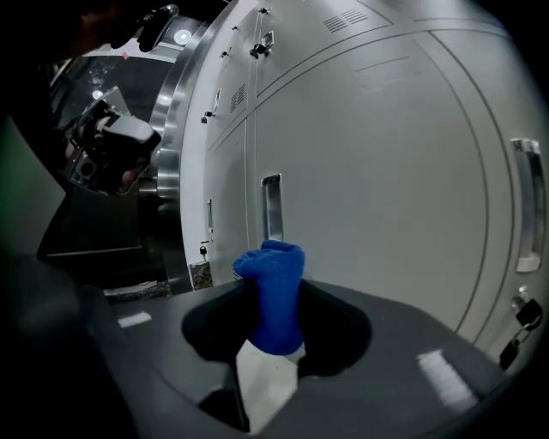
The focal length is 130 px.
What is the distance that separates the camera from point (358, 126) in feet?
0.303

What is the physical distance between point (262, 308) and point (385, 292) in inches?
4.14

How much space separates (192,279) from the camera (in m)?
0.397

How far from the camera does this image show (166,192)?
345 mm

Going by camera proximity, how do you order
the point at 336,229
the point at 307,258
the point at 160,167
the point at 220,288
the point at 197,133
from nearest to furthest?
the point at 220,288 → the point at 336,229 → the point at 307,258 → the point at 160,167 → the point at 197,133

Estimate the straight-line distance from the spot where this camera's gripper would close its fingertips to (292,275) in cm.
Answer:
3.0

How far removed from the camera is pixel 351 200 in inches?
4.17

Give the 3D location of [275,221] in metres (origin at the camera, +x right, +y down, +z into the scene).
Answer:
(0.001, 0.005, 0.177)

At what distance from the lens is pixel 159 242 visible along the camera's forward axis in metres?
0.329

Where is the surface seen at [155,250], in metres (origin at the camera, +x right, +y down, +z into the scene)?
(-0.381, 0.105, 0.320)

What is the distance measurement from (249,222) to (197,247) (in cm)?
32.0

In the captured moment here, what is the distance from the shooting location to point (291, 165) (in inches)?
5.98

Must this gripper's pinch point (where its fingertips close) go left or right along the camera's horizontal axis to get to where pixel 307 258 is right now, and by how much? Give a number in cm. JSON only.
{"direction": "right", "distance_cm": 4.4}

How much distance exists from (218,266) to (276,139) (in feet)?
1.232

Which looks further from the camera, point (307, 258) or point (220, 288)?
point (307, 258)

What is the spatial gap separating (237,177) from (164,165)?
1.027ft

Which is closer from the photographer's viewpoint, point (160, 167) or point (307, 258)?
point (307, 258)

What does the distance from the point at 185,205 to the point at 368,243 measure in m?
0.494

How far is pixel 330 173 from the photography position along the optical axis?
0.386ft

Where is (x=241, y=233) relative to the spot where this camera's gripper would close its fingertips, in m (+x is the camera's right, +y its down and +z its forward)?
(-0.059, -0.022, 0.140)

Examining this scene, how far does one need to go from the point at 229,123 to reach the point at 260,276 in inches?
14.07

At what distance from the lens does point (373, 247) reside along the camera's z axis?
93 mm

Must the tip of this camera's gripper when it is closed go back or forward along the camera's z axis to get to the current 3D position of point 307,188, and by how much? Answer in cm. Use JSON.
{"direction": "forward", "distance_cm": 3.1}

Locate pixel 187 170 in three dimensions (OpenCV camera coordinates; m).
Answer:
(-0.312, -0.170, 0.394)

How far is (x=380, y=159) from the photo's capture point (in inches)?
3.32

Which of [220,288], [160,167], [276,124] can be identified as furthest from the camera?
[160,167]

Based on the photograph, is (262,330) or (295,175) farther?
(295,175)
